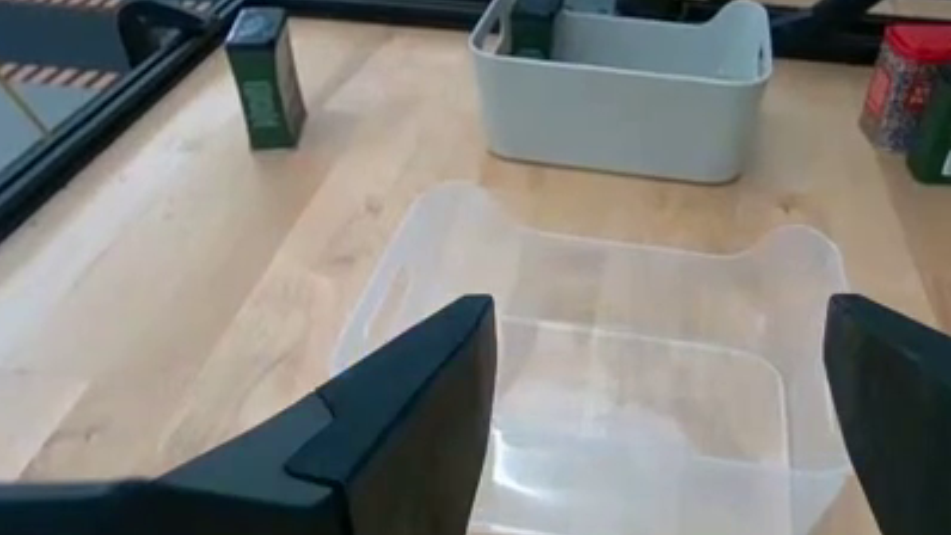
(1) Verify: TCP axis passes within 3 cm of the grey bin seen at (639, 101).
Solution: No
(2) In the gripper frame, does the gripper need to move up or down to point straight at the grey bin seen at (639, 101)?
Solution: Down
